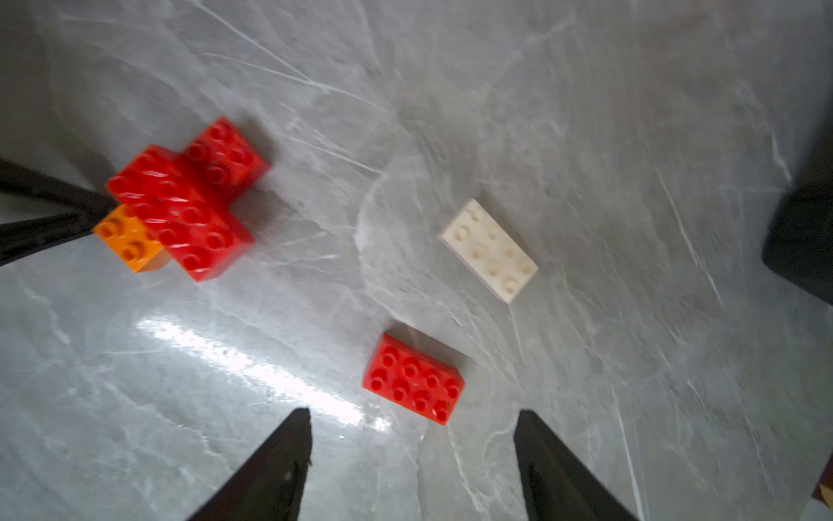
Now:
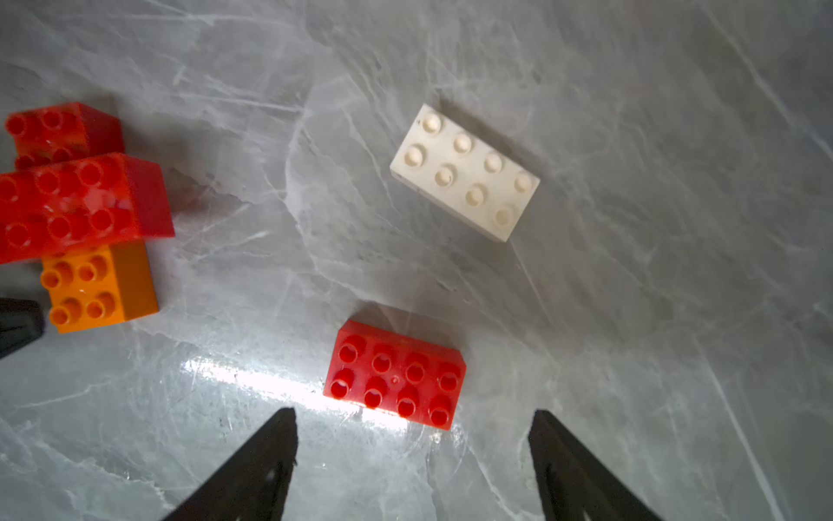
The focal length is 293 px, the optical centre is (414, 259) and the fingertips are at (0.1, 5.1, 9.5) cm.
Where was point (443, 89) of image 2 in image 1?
[484, 184]
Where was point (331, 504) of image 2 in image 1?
[341, 468]
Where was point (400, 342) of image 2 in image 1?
[422, 358]
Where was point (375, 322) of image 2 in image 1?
[402, 338]
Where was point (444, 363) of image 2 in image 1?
[451, 378]
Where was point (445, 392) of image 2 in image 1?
[449, 399]
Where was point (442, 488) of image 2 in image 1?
[425, 468]
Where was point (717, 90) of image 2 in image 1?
[656, 228]
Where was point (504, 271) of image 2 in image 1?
[500, 319]
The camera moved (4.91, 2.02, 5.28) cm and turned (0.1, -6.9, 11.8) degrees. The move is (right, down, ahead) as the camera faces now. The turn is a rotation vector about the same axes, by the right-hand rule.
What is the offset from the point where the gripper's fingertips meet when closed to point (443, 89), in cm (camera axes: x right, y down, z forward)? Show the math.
Same point in image 1: (484, 184)
Lens distortion: small
Corrected for the turn = (484, 184) rotated by (-0.1, 6.9, -11.8) degrees = (505, 165)
Disparity in y = 165 - 89 = 76 px
Pixels from centre = 165 - 259 = -94 px
Depth = (focal length × move down - pixels from centre × move ahead) / disparity = (293 × 2.02 - (-94) × 5.28) / 76 = (591.86 - (-496.32)) / 76 = 1088.18 / 76 = 14.3 cm
Right of the camera ≈ 1.4 cm
Down from the camera ≈ -7.7 cm
From the fingertips = (right, down, depth) - fingertips = (1.4, -7.7, 14.3) - (0.1, 5.1, 9.5) = (1.3, -12.8, 4.8) cm
Between the fingers? no
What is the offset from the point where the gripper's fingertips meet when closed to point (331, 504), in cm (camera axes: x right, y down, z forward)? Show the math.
Same point in image 1: (341, 468)
Lens distortion: small
Corrected for the turn = (341, 468) rotated by (-0.1, 6.9, -11.8) degrees = (421, 473)
Disparity in x = 421 - 331 = 90 px
Pixels from centre = 421 - 414 = 7 px
Depth = (focal length × move right - pixels from centre × move ahead) / disparity = (293 × 4.91 - 7 × 5.28) / 90 = (1438.63 - 36.96) / 90 = 1401.67 / 90 = 15.6 cm
Right of the camera ≈ -4.4 cm
Down from the camera ≈ 12.2 cm
From the fingertips = (right, down, depth) - fingertips = (-4.4, 12.2, 15.6) - (0.1, 5.1, 9.5) = (-4.5, 7.1, 6.1) cm
Between the fingers? no
